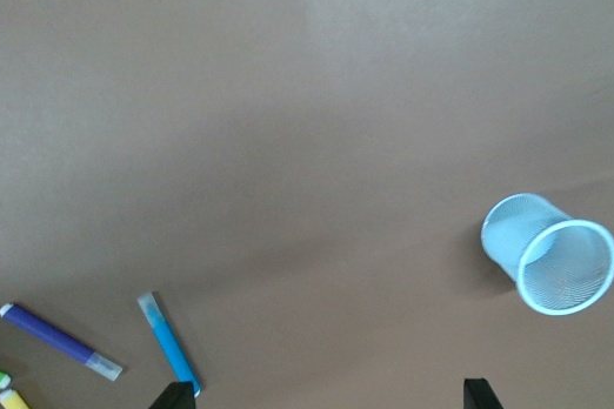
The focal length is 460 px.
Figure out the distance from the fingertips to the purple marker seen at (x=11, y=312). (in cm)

~44.9 centimetres

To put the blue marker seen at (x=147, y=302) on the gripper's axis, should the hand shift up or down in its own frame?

Down

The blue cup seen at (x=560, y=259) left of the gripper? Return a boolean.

False

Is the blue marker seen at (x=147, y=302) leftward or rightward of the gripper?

Left

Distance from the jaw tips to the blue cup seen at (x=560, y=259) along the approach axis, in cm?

~29.8 centimetres

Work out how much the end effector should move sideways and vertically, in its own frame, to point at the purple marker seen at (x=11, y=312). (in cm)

33.9 centimetres to the left and 6.4 centimetres down

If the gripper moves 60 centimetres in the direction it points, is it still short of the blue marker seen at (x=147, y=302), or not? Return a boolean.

False

